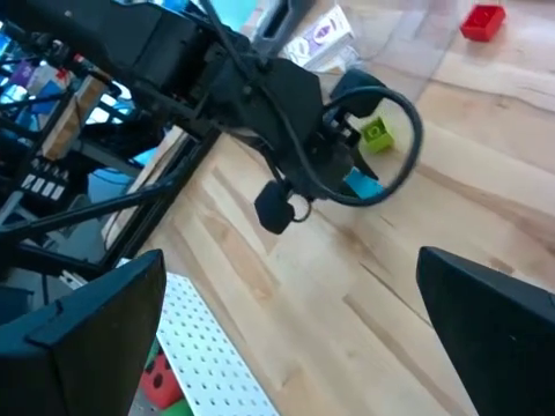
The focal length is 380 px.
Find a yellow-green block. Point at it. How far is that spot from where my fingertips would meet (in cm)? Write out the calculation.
Where the fingertips would meet: pixel (300, 271), depth ≈ 10.9 cm
Yellow-green block: pixel (376, 136), depth ≈ 44.9 cm
Forward = object depth − fingertip depth = 44.9 − 10.9 = 34.0 cm
Right of the fingertips ≈ 12.4 cm
Down from the fingertips ≈ -10.3 cm
Total distance = √(forward² + right² + down²) = √(34.0² + 12.4² + (-10.3)²) = 37.6 cm
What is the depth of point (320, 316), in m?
0.432
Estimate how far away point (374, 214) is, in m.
0.435
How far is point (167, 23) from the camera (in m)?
0.312
